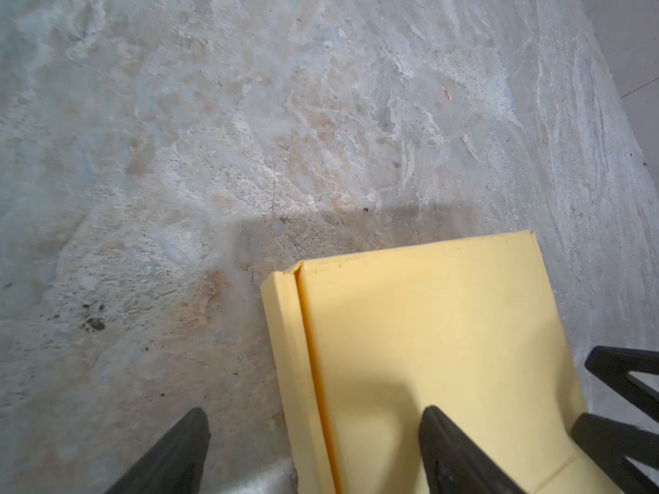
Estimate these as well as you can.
The spot at (627,387) — depth?
[1] 9.6 centimetres
[2] 15.2 centimetres
[3] 6.1 centimetres
Answer:
2
Which has the larger depth value, the paper box at (424,342) or the spot at (491,44)?
[1] the spot at (491,44)
[2] the paper box at (424,342)
Answer:
1
Give the depth of the spot at (568,291) relative to the camera.
[1] 15.7 centimetres
[2] 24.7 centimetres
[3] 10.0 centimetres
Answer:
2
Depth-wise, which is further back, the spot at (237,84) or the spot at (310,336)?
[1] the spot at (310,336)
[2] the spot at (237,84)
Answer:
2
how far the spot at (568,291) from the paper box at (424,342)
[1] 129.1 centimetres
[2] 71.4 centimetres
[3] 21.9 centimetres
[4] 39.5 centimetres
Answer:
3
Estimate the distance between the camera and the spot at (18,30).
[1] 11.0 centimetres
[2] 22.6 centimetres
[3] 5.4 centimetres
Answer:
1
Compute the depth of the spot at (607,471) in camera coordinates.
[1] 33.0 centimetres
[2] 20.1 centimetres
[3] 7.4 centimetres
[4] 12.2 centimetres
Answer:
4
What is the distance between the spot at (627,387) and the spot at (310,336), measured point to point?
[1] 12.5 centimetres
[2] 18.1 centimetres
[3] 8.7 centimetres
Answer:
2
